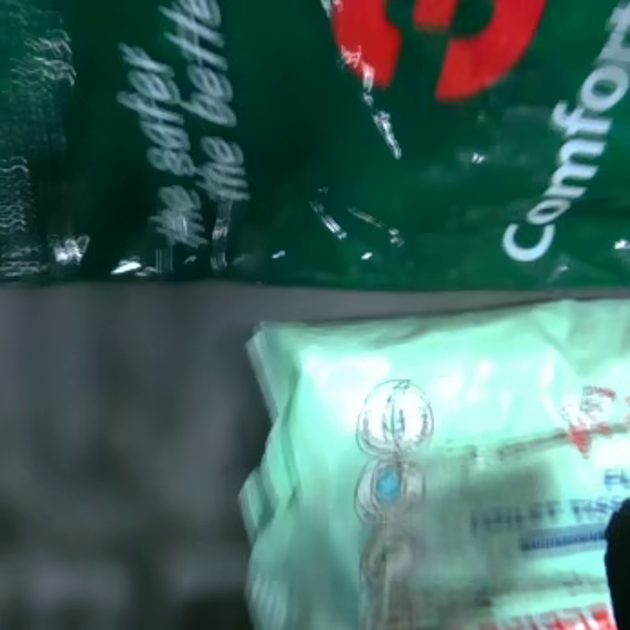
> How far does the arm still need to advance before the fingertips are even with the green pack near column 474, row 429?
0.025 m
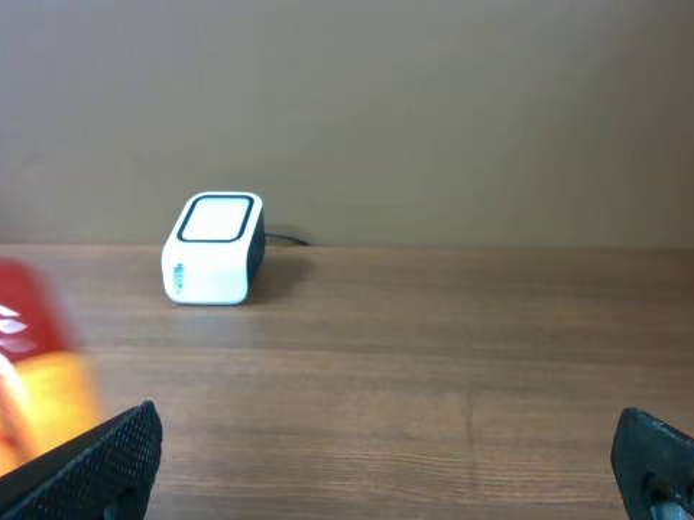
> How far does the arm still need to advance before the fingertips are even with the small white box near column 216, row 240?
0.383 m
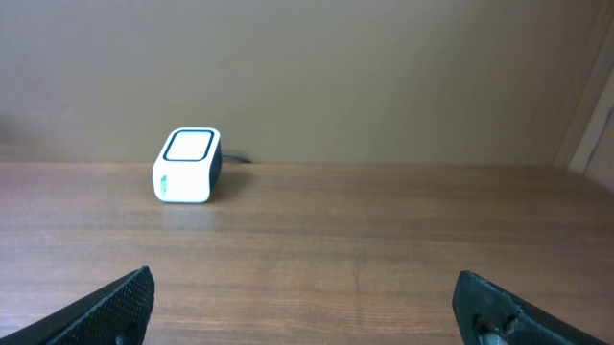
> How far does the arm still need to advance before the fingertips are even with the small white box near column 188, row 162?
0.375 m
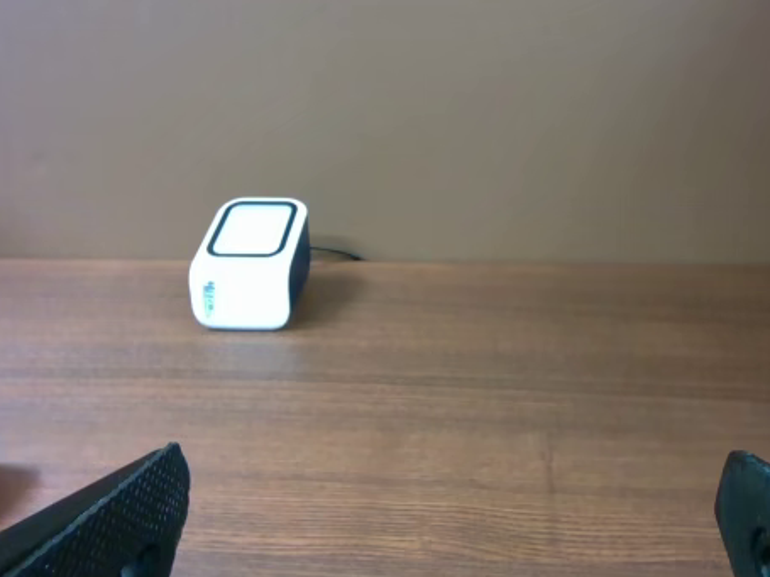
> How far does the arm still need to advance before the fingertips are even with the small white box near column 253, row 258?
0.377 m
